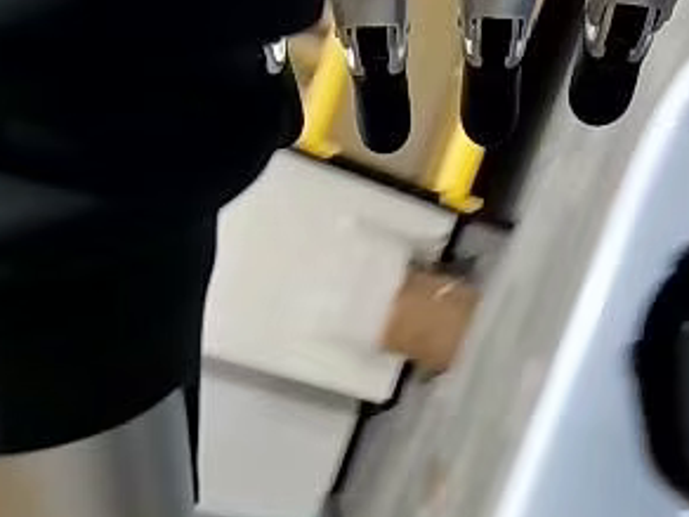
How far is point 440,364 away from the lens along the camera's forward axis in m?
1.39

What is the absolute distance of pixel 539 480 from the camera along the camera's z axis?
0.35 metres

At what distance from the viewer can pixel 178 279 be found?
0.07 meters

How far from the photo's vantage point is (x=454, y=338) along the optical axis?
1.36 meters

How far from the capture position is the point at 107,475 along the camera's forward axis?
7.3 centimetres

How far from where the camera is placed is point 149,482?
0.08 m

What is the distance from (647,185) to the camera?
1.054 feet

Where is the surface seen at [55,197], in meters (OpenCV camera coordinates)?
(-0.021, -0.004, 0.058)

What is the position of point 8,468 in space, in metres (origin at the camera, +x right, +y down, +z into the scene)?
(-0.028, 0.018, 0.069)

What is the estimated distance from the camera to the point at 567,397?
0.34 meters

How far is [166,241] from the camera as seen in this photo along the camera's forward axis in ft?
0.21
